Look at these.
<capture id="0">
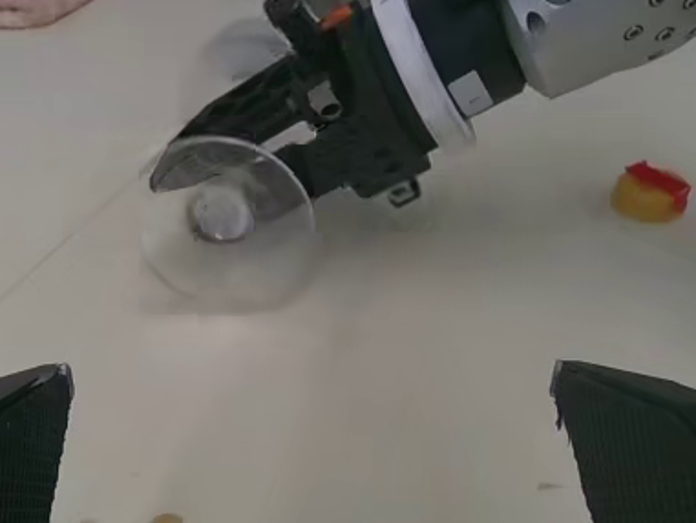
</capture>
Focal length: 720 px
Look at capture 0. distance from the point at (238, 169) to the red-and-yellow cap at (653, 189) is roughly 18 cm
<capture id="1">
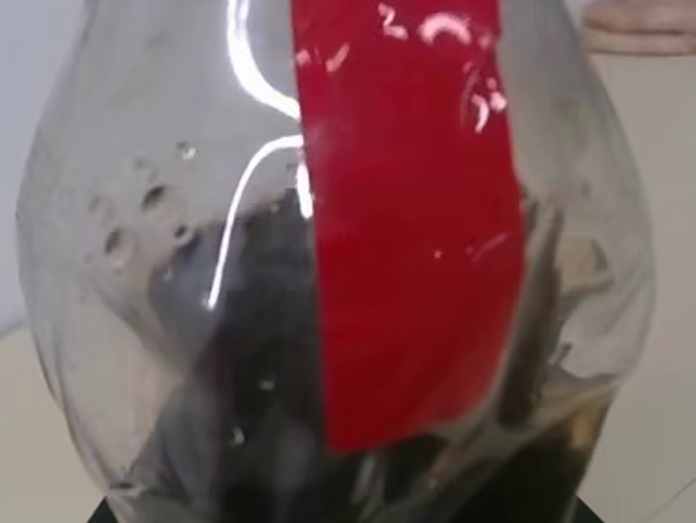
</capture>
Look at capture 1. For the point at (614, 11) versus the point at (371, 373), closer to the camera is the point at (371, 373).
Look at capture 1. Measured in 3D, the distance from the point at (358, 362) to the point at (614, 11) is 63 cm.
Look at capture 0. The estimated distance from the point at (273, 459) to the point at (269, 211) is 11 cm.
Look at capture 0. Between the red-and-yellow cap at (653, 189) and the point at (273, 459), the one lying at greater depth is the red-and-yellow cap at (653, 189).
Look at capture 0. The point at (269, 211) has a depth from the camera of 29 cm.
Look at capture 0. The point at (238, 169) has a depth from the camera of 28 cm.
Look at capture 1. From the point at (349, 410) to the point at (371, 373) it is 1 cm.
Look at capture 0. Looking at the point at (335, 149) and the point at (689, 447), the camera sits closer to the point at (689, 447).
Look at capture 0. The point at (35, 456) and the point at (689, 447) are 7 cm apart.
